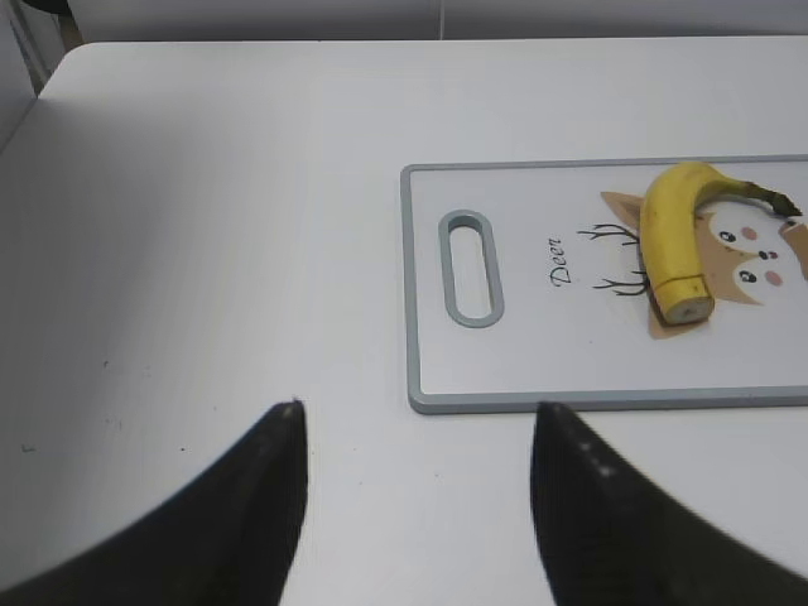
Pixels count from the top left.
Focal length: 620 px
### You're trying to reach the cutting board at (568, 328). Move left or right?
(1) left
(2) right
(2)

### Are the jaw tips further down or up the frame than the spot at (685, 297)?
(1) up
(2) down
(2)

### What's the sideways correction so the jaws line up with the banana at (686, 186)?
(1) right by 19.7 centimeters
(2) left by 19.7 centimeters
(1)

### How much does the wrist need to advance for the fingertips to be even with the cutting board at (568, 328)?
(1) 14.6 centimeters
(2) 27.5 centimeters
(2)

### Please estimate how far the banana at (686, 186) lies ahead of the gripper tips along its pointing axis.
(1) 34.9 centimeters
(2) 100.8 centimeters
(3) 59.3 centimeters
(1)

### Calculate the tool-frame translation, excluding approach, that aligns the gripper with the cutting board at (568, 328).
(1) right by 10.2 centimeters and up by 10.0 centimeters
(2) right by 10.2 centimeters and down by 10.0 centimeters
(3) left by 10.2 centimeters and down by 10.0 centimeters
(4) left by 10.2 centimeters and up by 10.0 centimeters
(2)

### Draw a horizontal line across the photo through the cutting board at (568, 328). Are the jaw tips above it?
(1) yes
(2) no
(2)

